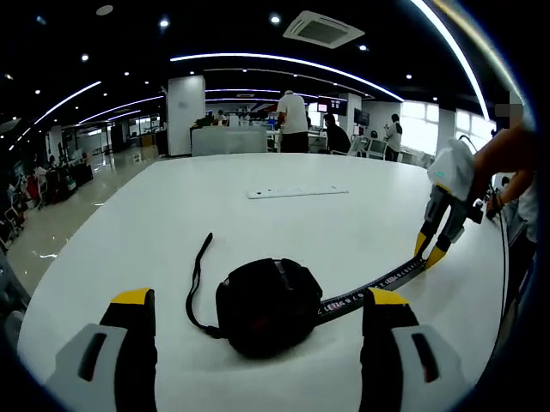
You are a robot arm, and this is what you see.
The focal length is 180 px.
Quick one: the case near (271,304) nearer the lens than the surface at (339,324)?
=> yes
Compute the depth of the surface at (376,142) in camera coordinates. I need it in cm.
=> about 311.4 cm
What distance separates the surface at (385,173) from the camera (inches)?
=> about 31.1 in
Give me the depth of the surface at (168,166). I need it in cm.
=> about 73.7 cm
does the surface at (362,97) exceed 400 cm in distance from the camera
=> yes
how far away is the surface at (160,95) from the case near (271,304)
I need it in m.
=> about 6.545 m
